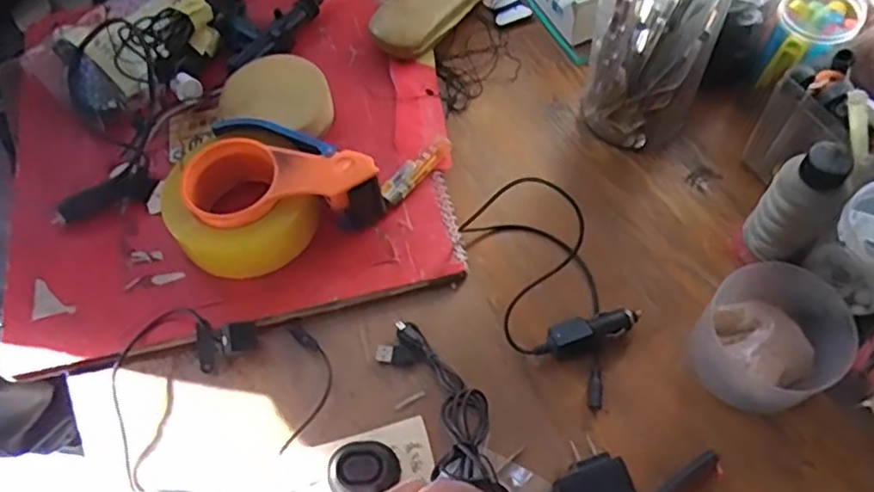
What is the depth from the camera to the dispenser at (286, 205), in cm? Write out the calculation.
Edge pixels: (160, 204), (385, 204)
True span parallel to the image plane: about 18.8 cm
Span in pixels = 385 - 160 = 225 px
Focal length: about 670 px
Distance from the camera = focal length * true span / span in pixels = 670 * 18.8 / 225 = 56.0 cm
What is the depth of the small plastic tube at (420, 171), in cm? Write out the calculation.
Edge pixels: (384, 200), (447, 139)
True span parallel to the image plane: about 7.8 cm
Span in pixels = sqrt((447 - 384)^2 + (200 - 139)^2) = 88 px
Distance from the camera = focal length * true span / span in pixels = 670 * 7.8 / 88 = 59.4 cm
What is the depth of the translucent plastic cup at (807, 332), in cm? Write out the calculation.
Edge pixels: (689, 338), (858, 338)
True span parallel to the image plane: about 12.5 cm
Span in pixels = 858 - 689 = 169 px
Distance from the camera = focal length * true span / span in pixels = 670 * 12.5 / 169 = 49.6 cm
